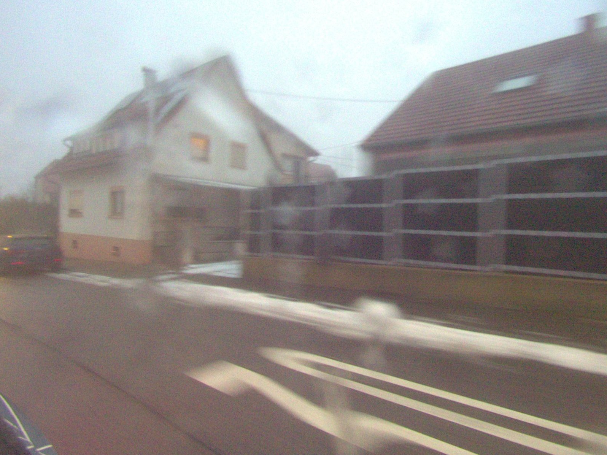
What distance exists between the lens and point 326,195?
8.78 m

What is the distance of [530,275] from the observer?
5.87 metres

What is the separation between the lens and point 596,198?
17.5 feet

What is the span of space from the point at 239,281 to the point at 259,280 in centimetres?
63

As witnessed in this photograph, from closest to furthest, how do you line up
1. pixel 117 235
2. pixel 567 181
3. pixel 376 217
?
pixel 567 181, pixel 376 217, pixel 117 235

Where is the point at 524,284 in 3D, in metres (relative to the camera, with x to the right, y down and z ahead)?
(3.48, 0.88, 5.89)

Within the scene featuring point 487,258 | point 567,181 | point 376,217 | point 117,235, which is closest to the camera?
point 567,181

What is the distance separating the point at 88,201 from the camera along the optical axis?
1967 cm

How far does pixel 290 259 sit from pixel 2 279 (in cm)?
1072

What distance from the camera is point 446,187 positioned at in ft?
22.6

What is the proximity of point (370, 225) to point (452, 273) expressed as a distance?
1.98 metres

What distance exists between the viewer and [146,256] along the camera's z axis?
16.3 m

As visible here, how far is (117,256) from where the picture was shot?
57.0 ft

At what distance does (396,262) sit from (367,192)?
154 cm

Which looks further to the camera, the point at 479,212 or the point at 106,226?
the point at 106,226

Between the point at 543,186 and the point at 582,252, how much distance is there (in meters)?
1.10

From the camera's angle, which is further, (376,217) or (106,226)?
(106,226)

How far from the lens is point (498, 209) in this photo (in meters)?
6.23

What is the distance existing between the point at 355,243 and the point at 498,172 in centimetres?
312

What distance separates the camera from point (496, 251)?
6290mm

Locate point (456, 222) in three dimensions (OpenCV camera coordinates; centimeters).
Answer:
(276, -8, 675)

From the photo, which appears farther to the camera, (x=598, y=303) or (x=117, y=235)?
(x=117, y=235)

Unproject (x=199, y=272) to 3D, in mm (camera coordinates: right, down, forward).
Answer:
(-3302, 1399, 12169)
